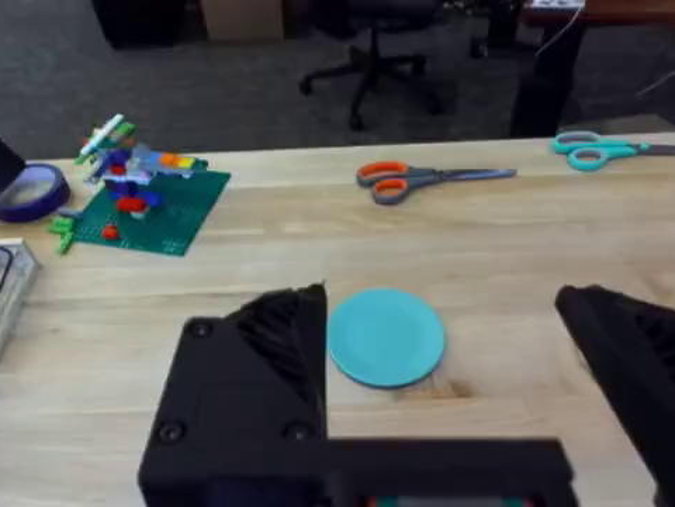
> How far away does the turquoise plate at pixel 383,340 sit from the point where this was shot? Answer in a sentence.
Relative to the camera, the turquoise plate at pixel 383,340 sits at a depth of 50.0 centimeters.
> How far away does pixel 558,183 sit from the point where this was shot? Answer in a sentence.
Relative to the camera, pixel 558,183 sits at a depth of 66.9 centimeters.
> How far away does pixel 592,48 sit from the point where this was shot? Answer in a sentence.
Relative to the camera, pixel 592,48 sits at a depth of 291.2 centimeters.
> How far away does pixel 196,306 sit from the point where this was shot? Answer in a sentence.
Relative to the camera, pixel 196,306 sits at a depth of 54.0 centimeters.
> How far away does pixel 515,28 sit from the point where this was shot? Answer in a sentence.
Relative to the camera, pixel 515,28 sits at a depth of 292.7 centimeters.
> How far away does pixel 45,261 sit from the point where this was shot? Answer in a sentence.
Relative to the camera, pixel 45,261 sits at a depth of 59.2 centimeters.
